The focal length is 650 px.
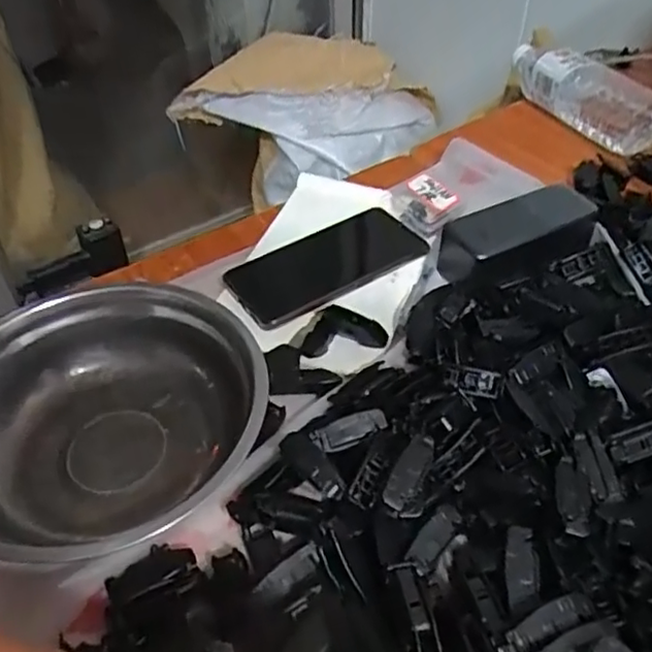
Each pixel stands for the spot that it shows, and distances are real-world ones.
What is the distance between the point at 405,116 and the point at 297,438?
89.4cm

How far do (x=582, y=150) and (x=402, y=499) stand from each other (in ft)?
1.68

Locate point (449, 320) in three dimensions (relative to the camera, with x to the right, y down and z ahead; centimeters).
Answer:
(9.1, -0.4, 47.6)

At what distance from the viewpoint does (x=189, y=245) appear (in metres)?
0.58

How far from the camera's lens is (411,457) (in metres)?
0.37

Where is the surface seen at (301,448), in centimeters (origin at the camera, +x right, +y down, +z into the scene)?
(-1.5, 7.4, 39.1)

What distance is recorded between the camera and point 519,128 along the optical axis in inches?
28.87

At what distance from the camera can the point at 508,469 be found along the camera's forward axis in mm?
372

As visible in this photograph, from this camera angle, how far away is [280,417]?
43.9 centimetres

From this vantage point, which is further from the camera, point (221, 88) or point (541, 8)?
point (221, 88)

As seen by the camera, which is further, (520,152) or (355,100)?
(355,100)

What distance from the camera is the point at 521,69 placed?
2.423ft

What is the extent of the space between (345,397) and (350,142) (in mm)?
816

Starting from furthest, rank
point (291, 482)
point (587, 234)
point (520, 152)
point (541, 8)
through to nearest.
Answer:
point (541, 8) → point (520, 152) → point (587, 234) → point (291, 482)

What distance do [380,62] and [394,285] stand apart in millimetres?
783

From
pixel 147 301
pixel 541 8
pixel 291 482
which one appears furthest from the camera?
pixel 541 8

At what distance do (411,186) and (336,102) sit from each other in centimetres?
61.0

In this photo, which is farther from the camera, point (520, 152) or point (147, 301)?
point (520, 152)

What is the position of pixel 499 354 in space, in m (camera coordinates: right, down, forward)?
(0.117, 0.019, 0.435)

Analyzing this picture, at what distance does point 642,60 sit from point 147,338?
2.235 ft

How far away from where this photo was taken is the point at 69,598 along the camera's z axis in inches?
13.83

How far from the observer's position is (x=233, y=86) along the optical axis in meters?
1.16

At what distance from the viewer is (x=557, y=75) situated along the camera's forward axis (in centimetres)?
69.3
